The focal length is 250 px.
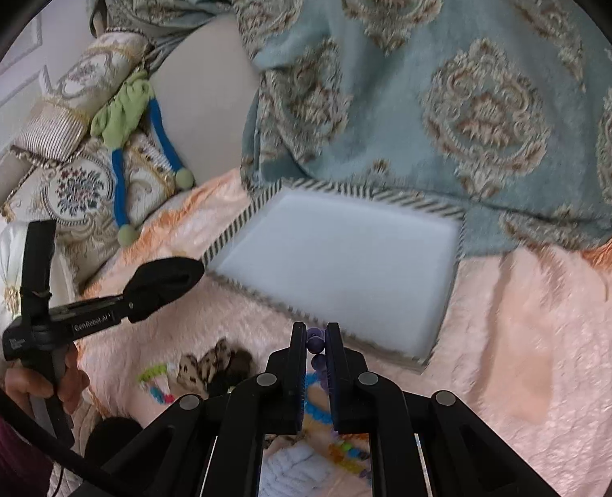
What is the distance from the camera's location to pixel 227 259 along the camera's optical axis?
384mm

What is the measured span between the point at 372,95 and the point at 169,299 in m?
0.403

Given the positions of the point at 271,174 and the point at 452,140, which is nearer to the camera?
the point at 452,140

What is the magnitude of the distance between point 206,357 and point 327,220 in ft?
0.871

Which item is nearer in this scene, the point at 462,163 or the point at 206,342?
the point at 206,342

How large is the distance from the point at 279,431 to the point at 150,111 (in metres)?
0.952

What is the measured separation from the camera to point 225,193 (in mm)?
554

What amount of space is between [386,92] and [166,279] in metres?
0.400

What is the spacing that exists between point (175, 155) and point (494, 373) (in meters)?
0.949

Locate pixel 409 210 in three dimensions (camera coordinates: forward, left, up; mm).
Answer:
(345, -153, 58)

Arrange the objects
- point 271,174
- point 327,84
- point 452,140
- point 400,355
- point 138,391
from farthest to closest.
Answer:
point 271,174
point 327,84
point 452,140
point 138,391
point 400,355

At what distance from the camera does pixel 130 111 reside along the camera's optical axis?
0.590 metres

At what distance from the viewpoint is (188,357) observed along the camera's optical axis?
0.200 meters

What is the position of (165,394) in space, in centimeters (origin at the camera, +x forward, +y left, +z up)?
(22.7, 17.2, -17.3)

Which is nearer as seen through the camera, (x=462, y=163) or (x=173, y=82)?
(x=462, y=163)

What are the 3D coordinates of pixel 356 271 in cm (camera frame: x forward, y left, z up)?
(30.7, -6.4, -2.9)

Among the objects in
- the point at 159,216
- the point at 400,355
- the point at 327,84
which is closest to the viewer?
the point at 400,355

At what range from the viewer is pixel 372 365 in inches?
8.61

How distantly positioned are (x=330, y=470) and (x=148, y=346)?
0.278 meters

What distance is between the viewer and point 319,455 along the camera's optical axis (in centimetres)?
14.6

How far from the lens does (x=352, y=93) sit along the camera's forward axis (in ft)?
1.105

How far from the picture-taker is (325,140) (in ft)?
1.409

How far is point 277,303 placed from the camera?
29.1 cm
